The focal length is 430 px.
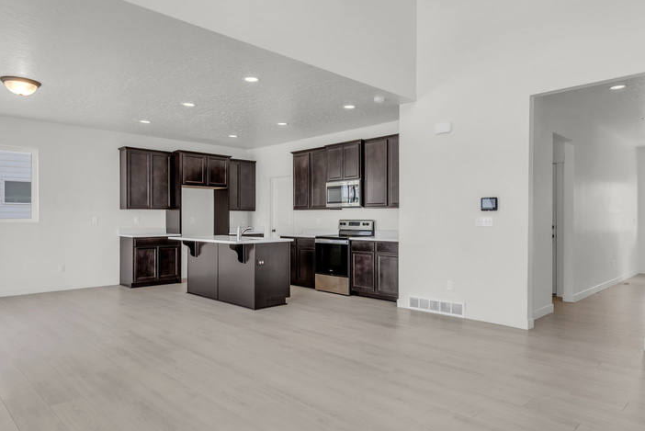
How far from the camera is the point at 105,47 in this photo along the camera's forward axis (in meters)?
3.87

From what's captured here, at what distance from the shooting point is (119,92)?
5.21 m

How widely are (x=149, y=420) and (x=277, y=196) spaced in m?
6.71

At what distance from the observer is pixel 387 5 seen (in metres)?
5.11

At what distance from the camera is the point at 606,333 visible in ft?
14.2

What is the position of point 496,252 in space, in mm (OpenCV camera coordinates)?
(1901, 404, 4684)

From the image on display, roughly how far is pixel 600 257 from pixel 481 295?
144 inches

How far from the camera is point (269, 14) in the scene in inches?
154

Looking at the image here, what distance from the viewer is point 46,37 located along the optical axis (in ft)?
12.0

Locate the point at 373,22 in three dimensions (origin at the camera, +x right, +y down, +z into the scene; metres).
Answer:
(0.58, -2.19, 4.93)

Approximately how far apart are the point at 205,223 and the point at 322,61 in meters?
5.51

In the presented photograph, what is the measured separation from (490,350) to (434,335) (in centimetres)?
60

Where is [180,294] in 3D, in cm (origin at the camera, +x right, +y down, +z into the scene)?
(-220, 123, 663)

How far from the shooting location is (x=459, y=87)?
5044mm

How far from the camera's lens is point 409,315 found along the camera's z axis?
5.16 metres

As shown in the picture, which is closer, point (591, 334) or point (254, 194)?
point (591, 334)

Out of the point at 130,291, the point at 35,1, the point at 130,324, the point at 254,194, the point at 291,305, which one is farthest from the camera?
the point at 254,194

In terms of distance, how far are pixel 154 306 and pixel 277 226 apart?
3724mm

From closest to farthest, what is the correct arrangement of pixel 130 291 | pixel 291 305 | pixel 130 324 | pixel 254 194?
pixel 130 324, pixel 291 305, pixel 130 291, pixel 254 194

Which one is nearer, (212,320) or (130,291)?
(212,320)

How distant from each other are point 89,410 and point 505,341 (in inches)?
136

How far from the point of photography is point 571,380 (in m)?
3.05

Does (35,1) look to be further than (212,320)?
No
